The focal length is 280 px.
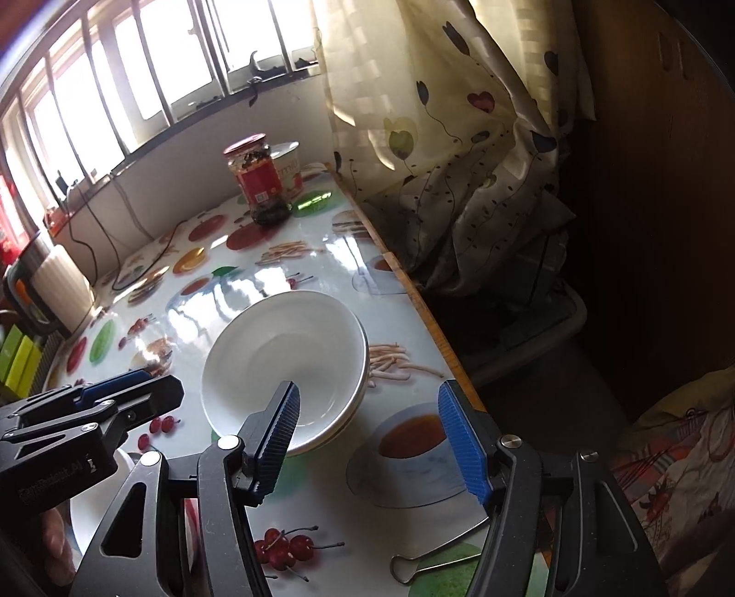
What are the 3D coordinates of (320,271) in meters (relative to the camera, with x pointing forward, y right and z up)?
(0.294, -0.049, 0.042)

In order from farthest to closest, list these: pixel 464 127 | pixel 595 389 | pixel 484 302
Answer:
1. pixel 595 389
2. pixel 484 302
3. pixel 464 127

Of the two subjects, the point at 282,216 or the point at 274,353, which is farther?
the point at 282,216

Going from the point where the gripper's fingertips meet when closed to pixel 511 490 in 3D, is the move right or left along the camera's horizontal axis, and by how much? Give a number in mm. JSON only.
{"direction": "right", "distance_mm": 34}

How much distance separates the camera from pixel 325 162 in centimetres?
57.2

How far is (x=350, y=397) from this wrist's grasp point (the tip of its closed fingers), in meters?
0.017

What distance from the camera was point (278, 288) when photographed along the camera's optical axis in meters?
0.293

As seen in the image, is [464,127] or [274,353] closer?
[274,353]

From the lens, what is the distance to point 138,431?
7.98 inches

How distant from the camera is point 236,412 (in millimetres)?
157

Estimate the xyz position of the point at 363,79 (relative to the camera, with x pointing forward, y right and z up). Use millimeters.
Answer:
(339, -6, 373)

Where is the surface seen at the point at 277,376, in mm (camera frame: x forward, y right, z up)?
(188, -63, -45)

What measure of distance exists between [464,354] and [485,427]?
483mm

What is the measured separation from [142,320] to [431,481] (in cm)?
42.4

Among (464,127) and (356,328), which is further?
(464,127)

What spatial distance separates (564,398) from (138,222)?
50.42 inches

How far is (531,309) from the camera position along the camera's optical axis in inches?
21.14

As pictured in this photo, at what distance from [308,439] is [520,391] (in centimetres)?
80.1

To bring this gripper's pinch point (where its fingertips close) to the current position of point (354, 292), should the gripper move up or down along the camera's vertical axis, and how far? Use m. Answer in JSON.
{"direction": "up", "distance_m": 0.054}

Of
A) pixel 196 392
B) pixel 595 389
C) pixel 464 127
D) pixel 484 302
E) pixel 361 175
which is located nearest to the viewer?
pixel 196 392

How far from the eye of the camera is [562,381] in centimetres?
71.4

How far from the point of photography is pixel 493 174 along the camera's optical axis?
1.250 feet

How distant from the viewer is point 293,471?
167 millimetres

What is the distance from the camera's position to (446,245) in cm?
47.1

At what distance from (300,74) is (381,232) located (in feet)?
1.312

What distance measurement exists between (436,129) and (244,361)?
43.6cm

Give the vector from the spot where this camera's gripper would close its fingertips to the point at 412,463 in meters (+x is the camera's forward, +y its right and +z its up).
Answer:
(0.029, 0.028, -0.059)
